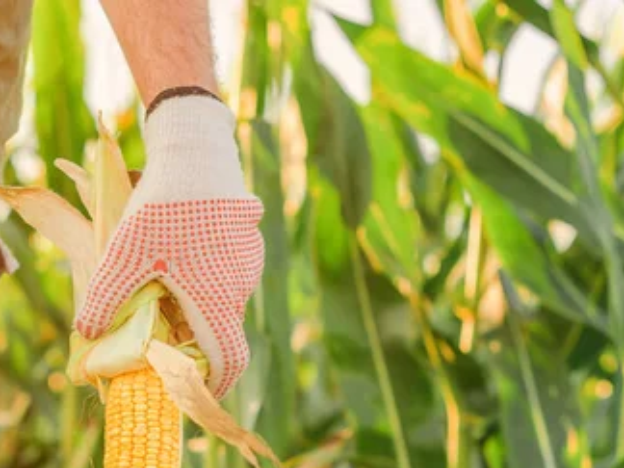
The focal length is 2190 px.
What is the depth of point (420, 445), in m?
1.976
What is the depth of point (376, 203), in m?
1.975
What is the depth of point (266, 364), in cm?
185.9
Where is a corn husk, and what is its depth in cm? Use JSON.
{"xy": [139, 312], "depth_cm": 129.4}
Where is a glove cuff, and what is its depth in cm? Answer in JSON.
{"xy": [191, 153], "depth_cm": 128.7}
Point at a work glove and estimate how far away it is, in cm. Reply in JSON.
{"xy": [187, 234], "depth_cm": 127.2}
